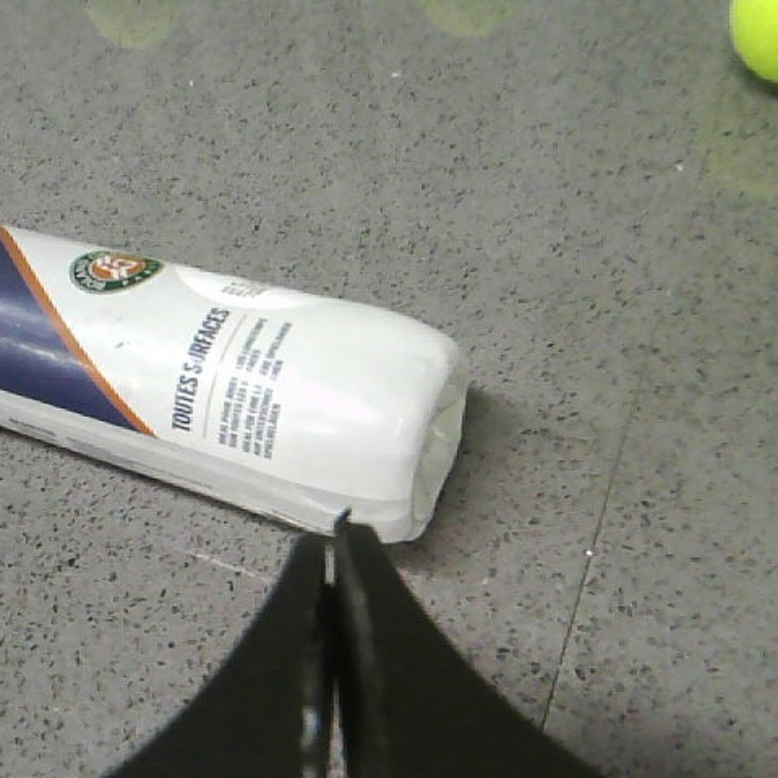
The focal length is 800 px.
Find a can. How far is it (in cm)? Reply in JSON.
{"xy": [290, 406], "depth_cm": 22.3}
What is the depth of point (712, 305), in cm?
30.3
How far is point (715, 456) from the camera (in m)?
0.269
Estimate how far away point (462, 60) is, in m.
0.413
